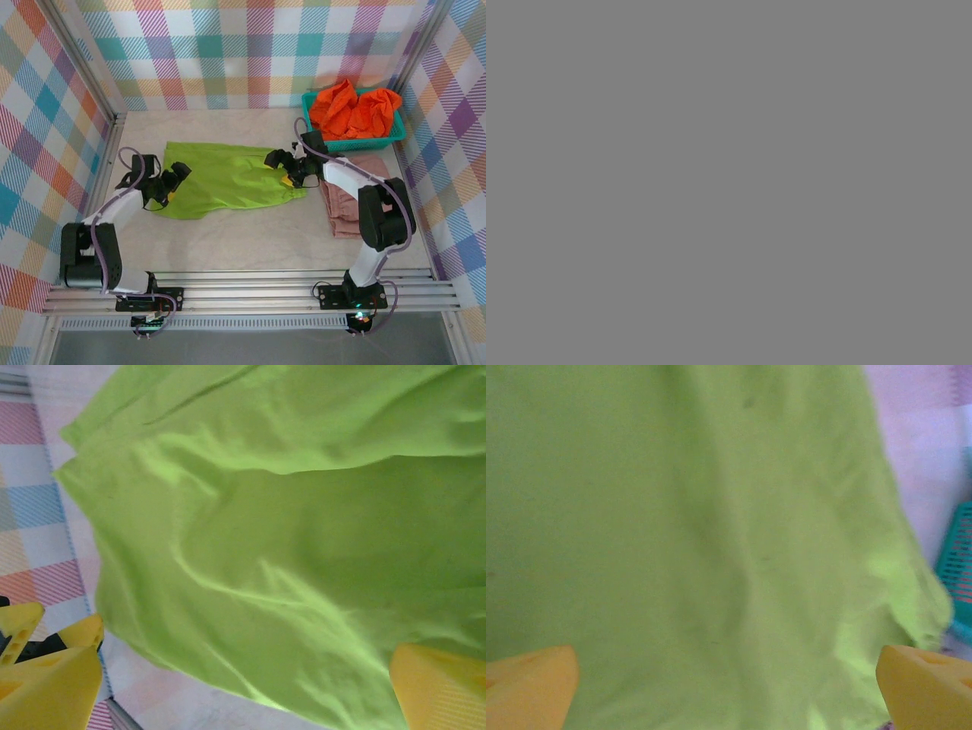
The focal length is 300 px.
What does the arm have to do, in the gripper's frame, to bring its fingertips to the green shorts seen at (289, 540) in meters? right 0.023, up 0.010 and forward 0.068
